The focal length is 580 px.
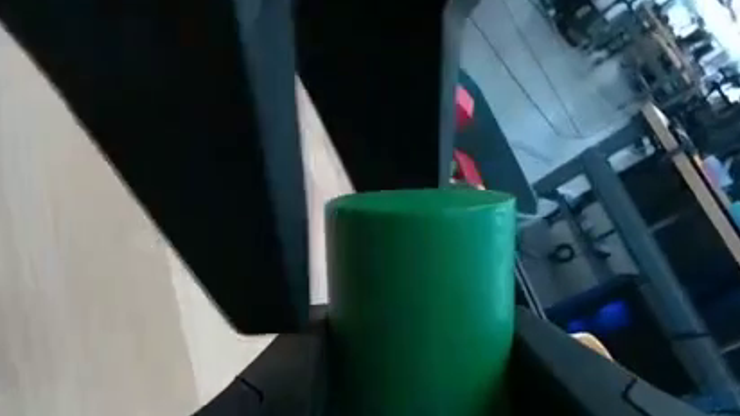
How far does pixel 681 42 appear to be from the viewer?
4256mm

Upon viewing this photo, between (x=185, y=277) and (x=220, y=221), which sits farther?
(x=185, y=277)

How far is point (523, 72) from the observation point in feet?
14.45

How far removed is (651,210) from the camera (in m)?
2.52

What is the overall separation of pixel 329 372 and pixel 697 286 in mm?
2615

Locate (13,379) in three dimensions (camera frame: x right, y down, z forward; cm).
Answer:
(-11.6, 5.6, 18.4)

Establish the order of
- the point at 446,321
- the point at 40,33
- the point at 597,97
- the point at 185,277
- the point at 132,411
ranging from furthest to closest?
the point at 597,97 → the point at 185,277 → the point at 132,411 → the point at 446,321 → the point at 40,33

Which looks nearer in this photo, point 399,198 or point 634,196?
point 399,198

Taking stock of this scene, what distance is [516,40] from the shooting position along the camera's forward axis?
478.6 cm

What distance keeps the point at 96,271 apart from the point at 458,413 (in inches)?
7.35

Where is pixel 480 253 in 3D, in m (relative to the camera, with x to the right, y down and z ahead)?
(0.015, 0.006, 0.083)

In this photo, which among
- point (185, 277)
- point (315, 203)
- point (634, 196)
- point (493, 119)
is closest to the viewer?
point (185, 277)

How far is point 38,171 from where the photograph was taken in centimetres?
23.0

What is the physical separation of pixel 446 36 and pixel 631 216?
2623mm

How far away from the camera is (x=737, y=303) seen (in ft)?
7.26

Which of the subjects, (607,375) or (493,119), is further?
(493,119)

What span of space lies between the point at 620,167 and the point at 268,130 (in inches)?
111.30

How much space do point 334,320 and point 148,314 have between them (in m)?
0.17

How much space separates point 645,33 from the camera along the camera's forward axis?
173.97 inches

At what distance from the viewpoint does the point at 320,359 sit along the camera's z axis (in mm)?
82

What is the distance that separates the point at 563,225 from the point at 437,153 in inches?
115.69

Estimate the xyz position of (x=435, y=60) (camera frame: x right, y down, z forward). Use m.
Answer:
(0.014, -0.032, 0.129)

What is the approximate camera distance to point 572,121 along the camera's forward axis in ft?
14.91
